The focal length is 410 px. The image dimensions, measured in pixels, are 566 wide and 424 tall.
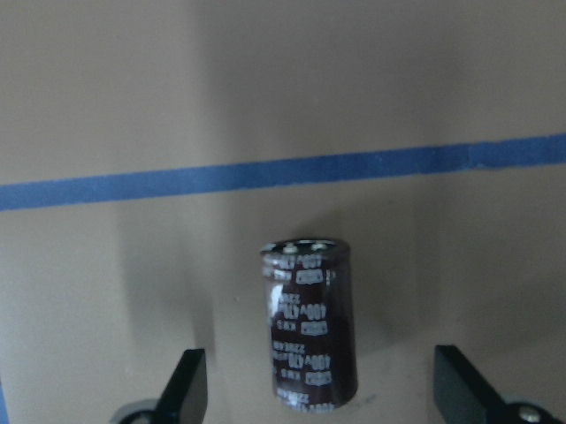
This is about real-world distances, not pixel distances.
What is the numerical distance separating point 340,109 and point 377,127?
0.015 metres

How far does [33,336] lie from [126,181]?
0.076 m

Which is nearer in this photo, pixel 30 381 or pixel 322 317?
pixel 322 317

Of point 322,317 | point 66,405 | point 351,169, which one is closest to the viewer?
point 322,317

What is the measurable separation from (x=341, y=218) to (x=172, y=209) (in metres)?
0.064

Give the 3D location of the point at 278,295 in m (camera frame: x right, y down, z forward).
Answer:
(-0.003, 0.026, 0.128)

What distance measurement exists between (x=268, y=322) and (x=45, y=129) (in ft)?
0.359

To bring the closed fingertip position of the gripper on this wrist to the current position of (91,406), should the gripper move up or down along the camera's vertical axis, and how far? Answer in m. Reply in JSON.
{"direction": "down", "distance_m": 0.022}

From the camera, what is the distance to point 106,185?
154 mm

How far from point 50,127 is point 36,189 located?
0.080 ft

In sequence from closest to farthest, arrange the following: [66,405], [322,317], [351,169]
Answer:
1. [322,317]
2. [351,169]
3. [66,405]

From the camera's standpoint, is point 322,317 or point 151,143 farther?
point 151,143

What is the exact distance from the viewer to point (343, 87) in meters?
0.144

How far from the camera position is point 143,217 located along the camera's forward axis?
0.155 meters

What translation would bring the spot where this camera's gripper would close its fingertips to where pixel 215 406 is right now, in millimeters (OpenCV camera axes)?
(-41, 20, 4)

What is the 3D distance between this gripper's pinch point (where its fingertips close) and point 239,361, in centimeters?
3.1

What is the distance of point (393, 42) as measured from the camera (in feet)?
0.464

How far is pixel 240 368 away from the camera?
161 millimetres

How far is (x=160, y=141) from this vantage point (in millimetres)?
151

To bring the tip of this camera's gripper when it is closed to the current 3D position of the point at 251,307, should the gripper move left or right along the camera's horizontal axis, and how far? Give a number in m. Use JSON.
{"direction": "left", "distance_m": 0.025}

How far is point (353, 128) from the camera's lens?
0.479ft

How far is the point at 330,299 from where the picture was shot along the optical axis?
0.126 meters

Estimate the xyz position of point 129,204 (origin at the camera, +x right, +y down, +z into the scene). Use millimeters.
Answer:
(-60, -3, 155)

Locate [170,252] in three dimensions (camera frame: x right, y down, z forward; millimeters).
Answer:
(-45, 16, 156)

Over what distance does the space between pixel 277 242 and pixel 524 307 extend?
95 millimetres

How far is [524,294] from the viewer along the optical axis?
151 millimetres
